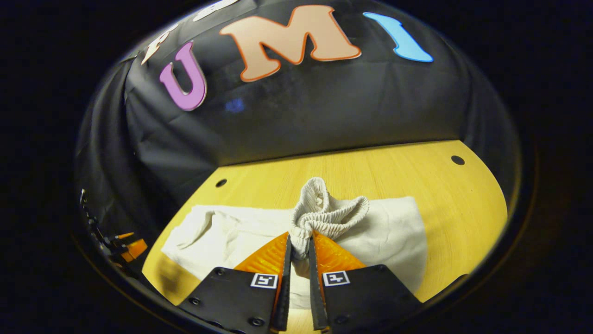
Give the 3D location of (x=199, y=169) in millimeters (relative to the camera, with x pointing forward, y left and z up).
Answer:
(618, 478, 8)

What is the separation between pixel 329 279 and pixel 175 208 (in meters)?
1.031

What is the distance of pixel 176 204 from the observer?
2.303 ft

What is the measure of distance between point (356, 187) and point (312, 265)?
305 millimetres

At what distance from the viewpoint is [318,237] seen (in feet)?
0.406

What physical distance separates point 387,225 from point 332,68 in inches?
18.00

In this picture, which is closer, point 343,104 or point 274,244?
point 274,244

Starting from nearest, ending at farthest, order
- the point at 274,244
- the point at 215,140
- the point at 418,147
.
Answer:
1. the point at 274,244
2. the point at 418,147
3. the point at 215,140

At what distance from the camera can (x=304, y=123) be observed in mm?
466

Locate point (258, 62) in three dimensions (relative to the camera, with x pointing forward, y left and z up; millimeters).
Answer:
(317, 116, 365)

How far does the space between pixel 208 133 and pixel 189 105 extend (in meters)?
0.159

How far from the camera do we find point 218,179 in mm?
591

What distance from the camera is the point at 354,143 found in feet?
1.599

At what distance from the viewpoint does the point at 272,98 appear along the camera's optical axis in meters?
0.407

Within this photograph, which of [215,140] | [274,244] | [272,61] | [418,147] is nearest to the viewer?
[274,244]

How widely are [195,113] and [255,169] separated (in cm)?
35.2

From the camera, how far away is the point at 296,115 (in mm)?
448

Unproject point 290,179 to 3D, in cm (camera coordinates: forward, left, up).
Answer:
(45.6, 2.2, -3.1)

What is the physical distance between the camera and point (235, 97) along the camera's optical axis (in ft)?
1.295

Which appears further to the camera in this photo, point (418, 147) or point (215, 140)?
point (215, 140)

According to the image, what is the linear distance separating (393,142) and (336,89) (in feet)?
0.970

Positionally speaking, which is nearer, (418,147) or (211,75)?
(211,75)

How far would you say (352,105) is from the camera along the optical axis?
0.397 meters
